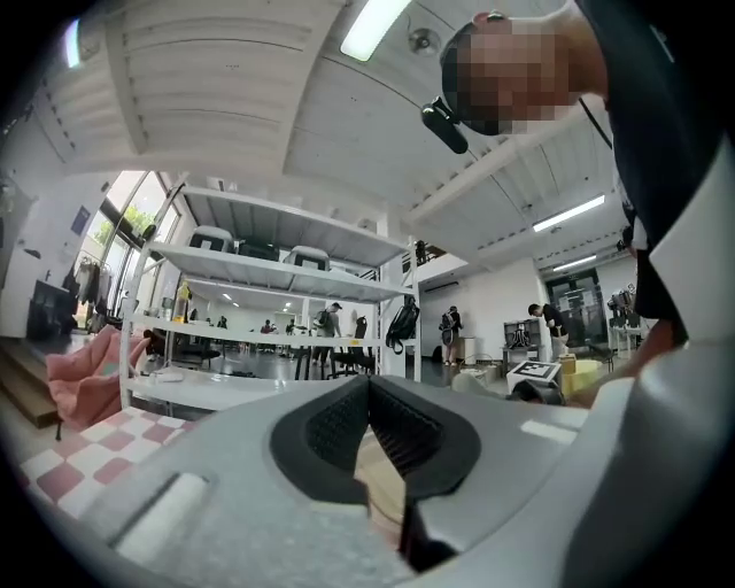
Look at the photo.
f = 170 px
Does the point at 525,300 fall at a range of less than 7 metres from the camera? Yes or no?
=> yes
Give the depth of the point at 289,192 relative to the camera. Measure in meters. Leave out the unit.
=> 1.87
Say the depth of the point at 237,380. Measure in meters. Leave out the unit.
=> 1.13
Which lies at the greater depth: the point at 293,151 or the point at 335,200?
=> point at 335,200
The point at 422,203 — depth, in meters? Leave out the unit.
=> 2.49
